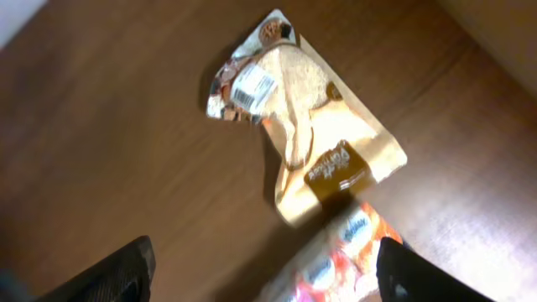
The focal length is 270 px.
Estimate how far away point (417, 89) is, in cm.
32.1
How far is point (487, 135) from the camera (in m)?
0.32
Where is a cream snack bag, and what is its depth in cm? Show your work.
Position in the image: (278, 89)
Edge pixels: (231, 58), (349, 189)
Span in the image = sqrt((349 - 231)^2 + (189 - 58)^2) = 176 px
Real span ≈ 20.3 cm
Depth = focal length * real span / span in the image = 270 * 20.3 / 176 = 31.1 cm
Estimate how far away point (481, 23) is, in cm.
31.1
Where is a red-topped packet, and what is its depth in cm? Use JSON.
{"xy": [329, 273], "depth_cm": 26.4}
